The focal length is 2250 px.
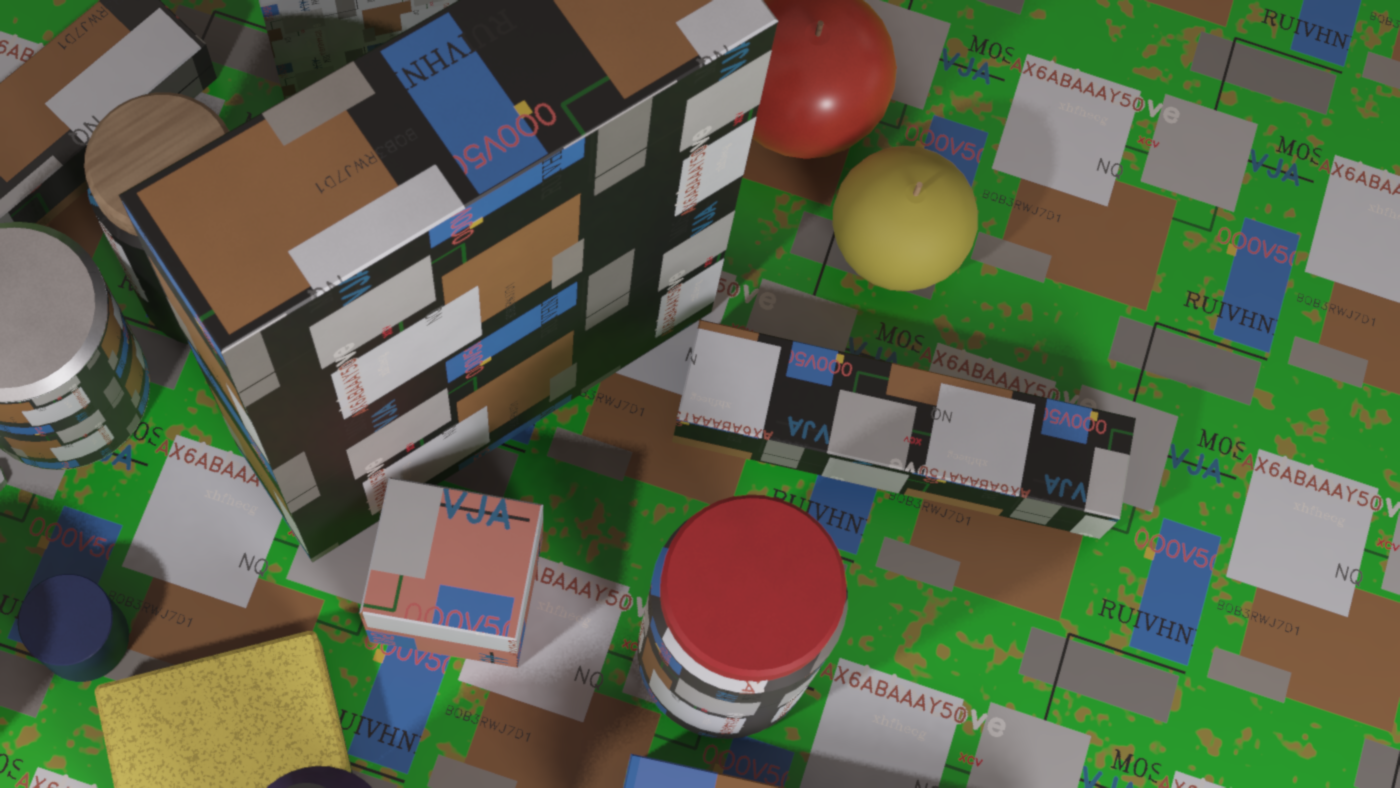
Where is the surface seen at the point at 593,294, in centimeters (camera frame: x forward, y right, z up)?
(87.0, -4.1, 3.9)

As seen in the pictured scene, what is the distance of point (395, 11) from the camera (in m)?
0.97

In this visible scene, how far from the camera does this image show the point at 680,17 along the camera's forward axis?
727 mm

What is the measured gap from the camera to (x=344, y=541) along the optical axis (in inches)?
37.91

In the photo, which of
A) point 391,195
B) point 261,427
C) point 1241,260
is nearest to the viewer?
point 391,195

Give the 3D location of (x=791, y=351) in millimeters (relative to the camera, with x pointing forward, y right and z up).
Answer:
(965, 39, 18)

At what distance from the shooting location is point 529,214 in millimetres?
745

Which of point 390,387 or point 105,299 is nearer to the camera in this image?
point 390,387

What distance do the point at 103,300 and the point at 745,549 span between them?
0.27m

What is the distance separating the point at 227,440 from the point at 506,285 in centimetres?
23.3

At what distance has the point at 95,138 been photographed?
859 millimetres

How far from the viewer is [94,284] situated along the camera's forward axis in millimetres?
877

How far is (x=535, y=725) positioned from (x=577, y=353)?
0.16 metres

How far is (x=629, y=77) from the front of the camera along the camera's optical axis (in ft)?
2.36

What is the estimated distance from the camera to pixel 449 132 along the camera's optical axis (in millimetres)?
710

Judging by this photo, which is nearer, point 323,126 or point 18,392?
point 323,126

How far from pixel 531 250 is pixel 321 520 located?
0.633ft
